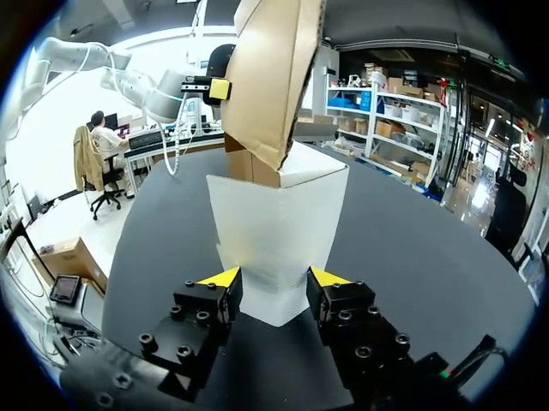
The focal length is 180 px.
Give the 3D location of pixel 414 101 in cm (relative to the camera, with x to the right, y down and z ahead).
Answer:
(183.3, -138.6, 155.5)

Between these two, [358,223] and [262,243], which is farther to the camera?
[358,223]

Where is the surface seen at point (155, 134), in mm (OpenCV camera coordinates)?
(-928, -554, 1083)

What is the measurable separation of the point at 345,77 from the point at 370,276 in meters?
4.16

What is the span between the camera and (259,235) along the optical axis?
0.09 metres

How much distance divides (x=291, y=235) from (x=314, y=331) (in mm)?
110

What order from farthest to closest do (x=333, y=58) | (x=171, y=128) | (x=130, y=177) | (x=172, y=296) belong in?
(x=333, y=58) → (x=171, y=128) → (x=130, y=177) → (x=172, y=296)

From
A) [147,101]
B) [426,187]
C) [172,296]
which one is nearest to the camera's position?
[172,296]

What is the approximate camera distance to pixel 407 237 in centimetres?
24.1

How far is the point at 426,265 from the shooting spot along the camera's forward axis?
0.18m

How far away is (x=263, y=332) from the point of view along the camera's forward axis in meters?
0.13

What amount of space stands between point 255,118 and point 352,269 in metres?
0.19

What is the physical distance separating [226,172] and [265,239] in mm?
402

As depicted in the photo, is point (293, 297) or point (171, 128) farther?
point (171, 128)

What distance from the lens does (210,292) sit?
7.5 centimetres

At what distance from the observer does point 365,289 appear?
0.07m

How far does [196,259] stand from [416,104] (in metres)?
2.89

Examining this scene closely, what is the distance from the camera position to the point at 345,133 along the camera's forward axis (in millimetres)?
2969

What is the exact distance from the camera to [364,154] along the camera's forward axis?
103.29 inches

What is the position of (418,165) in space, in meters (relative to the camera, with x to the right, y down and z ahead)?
(1.963, -0.558, 1.889)

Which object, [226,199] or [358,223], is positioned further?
[358,223]

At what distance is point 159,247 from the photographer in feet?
0.68

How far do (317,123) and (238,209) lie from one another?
7.428 feet
